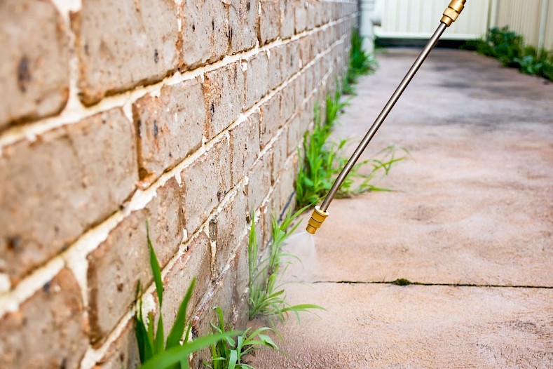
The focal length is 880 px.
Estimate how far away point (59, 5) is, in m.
0.652
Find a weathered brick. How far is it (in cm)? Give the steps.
Pixel: (131, 258)
Endpoints: (90, 338), (177, 184)
Span in pixels = sqrt((177 - 90)^2 + (338 - 184)^2) = 177 px
Physical span: about 14.8 cm
Distance from the camera = focal length * physical span / span in pixels = 880 * 14.8 / 177 = 73.6 cm
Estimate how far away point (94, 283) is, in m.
0.696
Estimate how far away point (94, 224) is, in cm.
69.9
